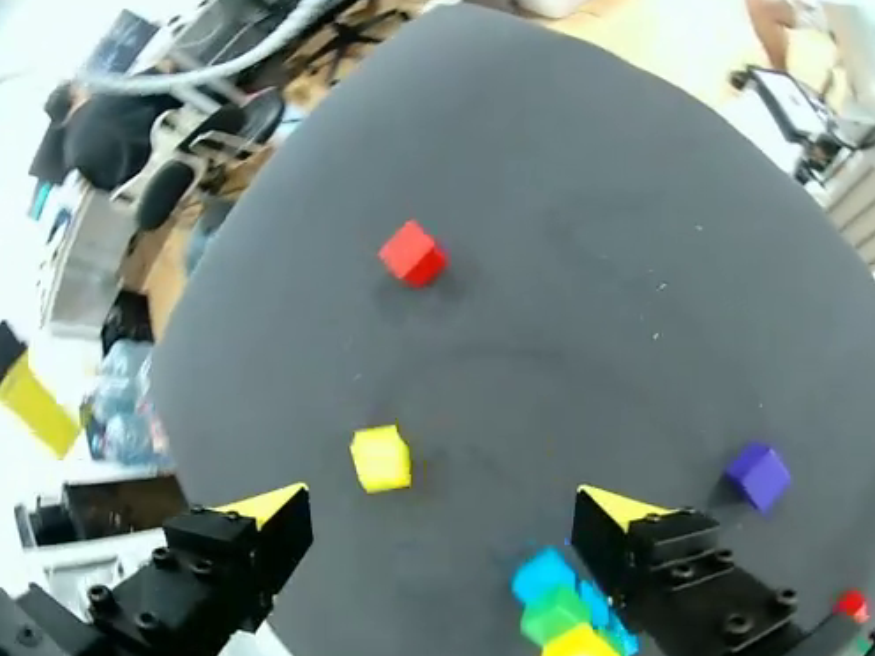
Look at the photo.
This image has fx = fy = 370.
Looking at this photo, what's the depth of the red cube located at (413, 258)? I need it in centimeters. That's 24.5 cm.
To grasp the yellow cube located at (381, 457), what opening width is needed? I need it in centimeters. Looks like 3.9 cm.
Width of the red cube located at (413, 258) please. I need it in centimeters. About 4.2 cm across.
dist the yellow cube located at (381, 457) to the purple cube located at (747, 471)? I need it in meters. Somewhere around 0.242 m.
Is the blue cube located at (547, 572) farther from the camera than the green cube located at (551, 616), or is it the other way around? It would be the blue cube.
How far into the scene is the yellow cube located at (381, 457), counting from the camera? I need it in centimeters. 24.7 cm, roughly.
